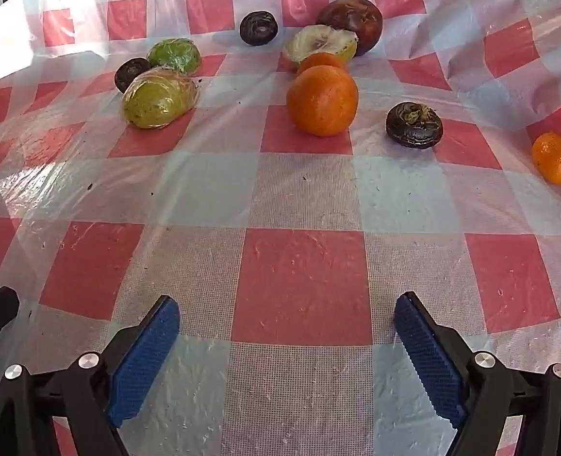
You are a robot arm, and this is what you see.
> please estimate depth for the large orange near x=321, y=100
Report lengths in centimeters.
15.9
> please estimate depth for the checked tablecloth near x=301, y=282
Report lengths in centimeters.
12.8
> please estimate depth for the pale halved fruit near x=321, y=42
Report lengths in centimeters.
22.1
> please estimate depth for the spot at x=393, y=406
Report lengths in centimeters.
9.4
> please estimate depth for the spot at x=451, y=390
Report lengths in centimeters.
6.3
